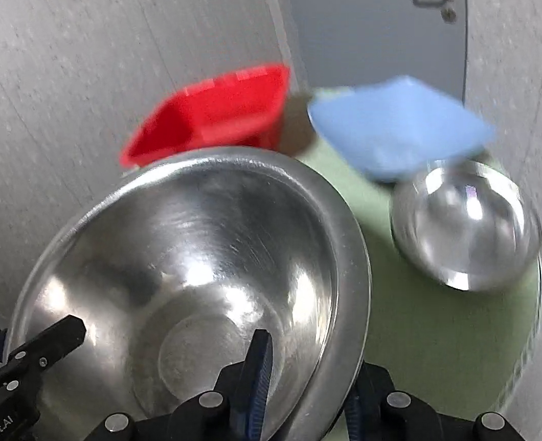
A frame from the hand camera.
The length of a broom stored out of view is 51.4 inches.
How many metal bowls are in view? Two
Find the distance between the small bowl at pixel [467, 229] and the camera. About 210 millimeters
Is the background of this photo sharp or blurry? Blurry
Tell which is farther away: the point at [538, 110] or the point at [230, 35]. The point at [230, 35]
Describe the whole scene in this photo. A large shiny metal bowl fills the foreground, with black gripper parts along the bottom edge. Behind it, a green surface holds a smaller metal bowl, a red container and a light blue object. Grey walls and a grey-blue panel are in the background.
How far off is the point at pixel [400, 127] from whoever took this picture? About 321 millimeters
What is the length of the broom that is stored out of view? 51.4 inches
